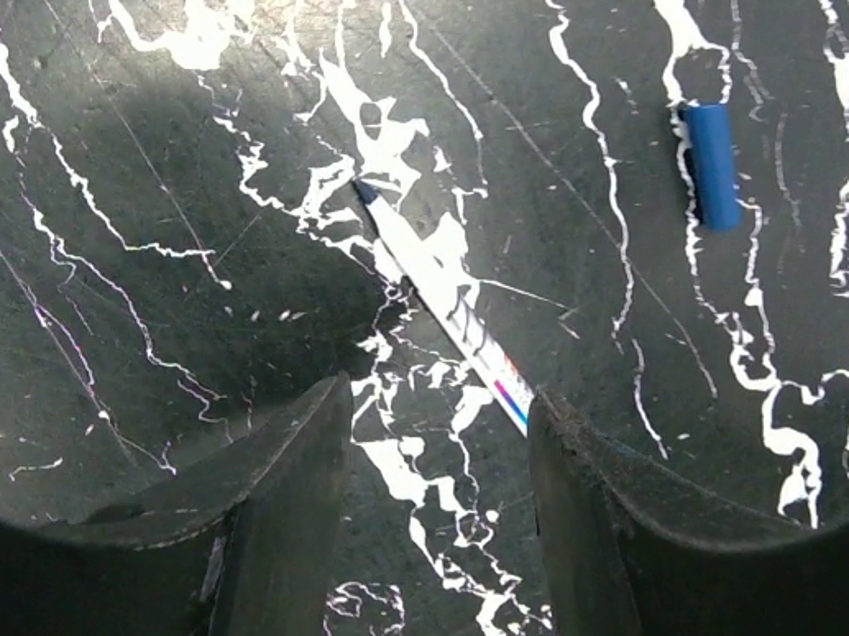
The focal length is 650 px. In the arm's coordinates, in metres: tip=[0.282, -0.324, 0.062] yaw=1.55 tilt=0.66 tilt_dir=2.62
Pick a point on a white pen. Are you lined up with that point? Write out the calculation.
White pen: at (419, 265)
Where the gripper would land if lowered vertically: (385, 332)
Offset right in the image ≈ 0.011 m
Offset up in the image ≈ 0.019 m
Image right, in the arm's axes = (cos(yaw), sin(yaw)) = (cos(1.55), sin(1.55)) = (0.021, 1.000)
Image up, in the arm's axes = (-sin(yaw), cos(yaw)) = (-1.000, 0.021)
Move = offset right · image right + offset up · image up = 0.011 · (0.021, 1.000) + 0.019 · (-1.000, 0.021) = (-0.019, 0.011) m
Goal = tip + move = (0.282, -0.324) + (-0.019, 0.011) = (0.263, -0.313) m
Length of the move = √((-0.019)² + 0.011²) = 0.022 m
Lined up (within 0.02 m)? 0.022 ≥ 0.02, so no
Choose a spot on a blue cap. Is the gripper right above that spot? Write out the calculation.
Blue cap: at (708, 124)
Where the gripper would land if lowered vertically: (385, 332)
Offset right in the image ≈ 0.099 m
Offset up in the image ≈ 0.059 m
Image right, in the arm's axes = (cos(yaw), sin(yaw)) = (cos(1.55), sin(1.55)) = (0.021, 1.000)
Image up, in the arm's axes = (-sin(yaw), cos(yaw)) = (-1.000, 0.021)
Move = offset right · image right + offset up · image up = 0.099 · (0.021, 1.000) + 0.059 · (-1.000, 0.021) = (-0.057, 0.100) m
Goal = tip + move = (0.282, -0.324) + (-0.057, 0.100) = (0.225, -0.224) m
Length of the move = √((-0.057)² + 0.100²) = 0.115 m
Lined up (within 0.02 m)? 0.115 ≥ 0.02, so no
